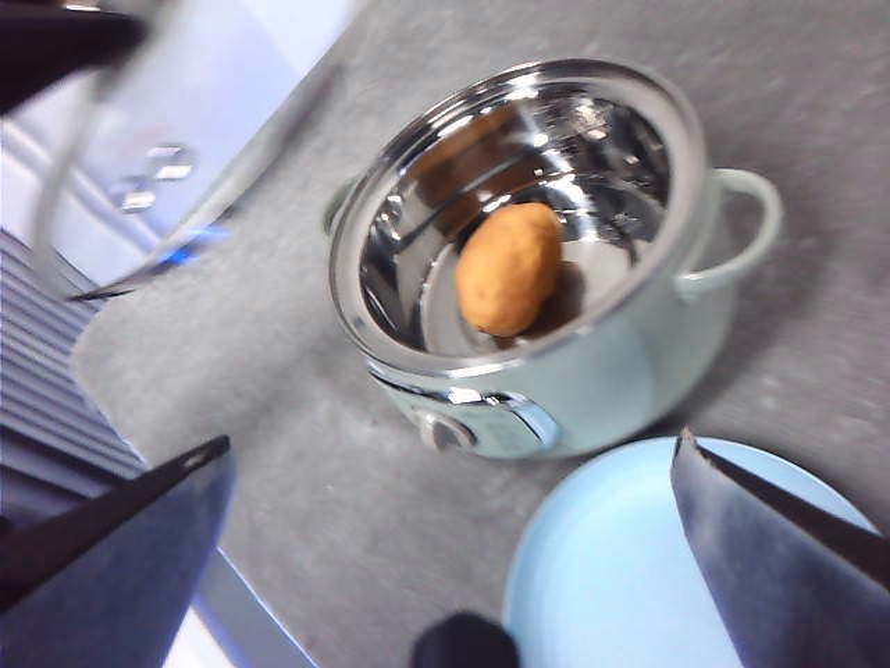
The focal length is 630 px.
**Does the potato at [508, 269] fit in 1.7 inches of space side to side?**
no

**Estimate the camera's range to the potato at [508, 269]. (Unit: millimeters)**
It's about 386 millimeters away.

